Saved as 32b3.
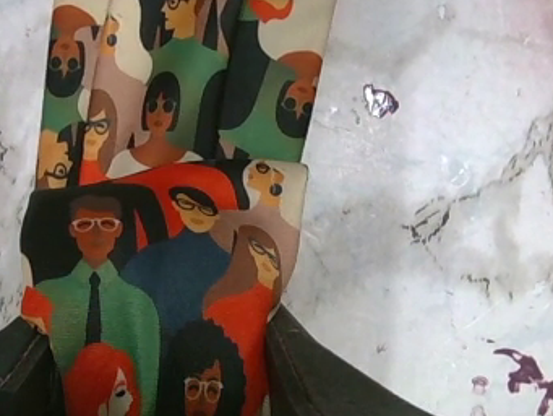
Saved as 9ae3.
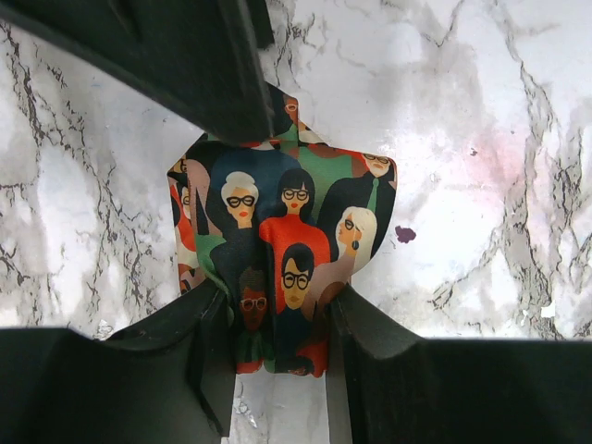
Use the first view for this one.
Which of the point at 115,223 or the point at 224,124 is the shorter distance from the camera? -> The point at 115,223.
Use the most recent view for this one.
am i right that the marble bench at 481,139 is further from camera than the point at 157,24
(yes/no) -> Yes
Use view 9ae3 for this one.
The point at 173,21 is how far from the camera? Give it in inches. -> Close to 2.9 inches.
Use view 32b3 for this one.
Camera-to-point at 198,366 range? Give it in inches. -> Roughly 4.2 inches from the viewpoint.
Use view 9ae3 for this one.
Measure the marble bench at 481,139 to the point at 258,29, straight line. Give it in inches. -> Somewhere around 4.4 inches.
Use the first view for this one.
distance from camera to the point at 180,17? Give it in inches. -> It's about 6.0 inches away.
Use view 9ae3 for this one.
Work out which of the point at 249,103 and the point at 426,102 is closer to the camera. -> The point at 249,103, it seems.
